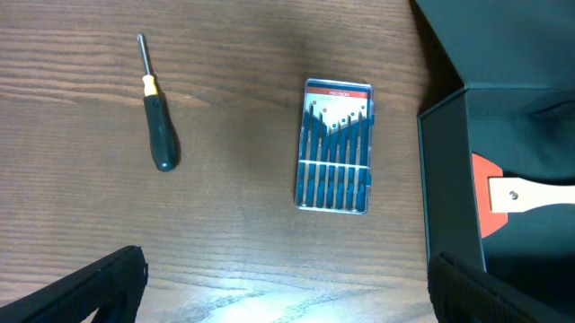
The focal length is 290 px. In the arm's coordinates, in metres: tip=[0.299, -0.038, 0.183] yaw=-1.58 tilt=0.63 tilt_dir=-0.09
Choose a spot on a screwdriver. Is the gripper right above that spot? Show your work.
Screwdriver: at (163, 135)
Going straight down, the gripper lands at: (276, 230)
Gap right in the image ≈ -0.110 m
Gap up in the image ≈ 0.088 m
Image right, in the arm's axes = (cos(yaw), sin(yaw)) = (cos(-1.58), sin(-1.58)) = (-0.009, -1.000)
Image up, in the arm's axes = (-sin(yaw), cos(yaw)) = (1.000, -0.009)
Move = gap right × image right + gap up × image up = -0.110 × (-0.009, -1.000) + 0.088 × (1.000, -0.009) = (0.089, 0.109) m
New position = tip + move = (0.299, -0.038) + (0.089, 0.109) = (0.388, 0.071) m
Length of the move = √(0.089² + 0.109²) = 0.141 m
Lined up (within 0.02 m)? 0.141 ≥ 0.02, so no
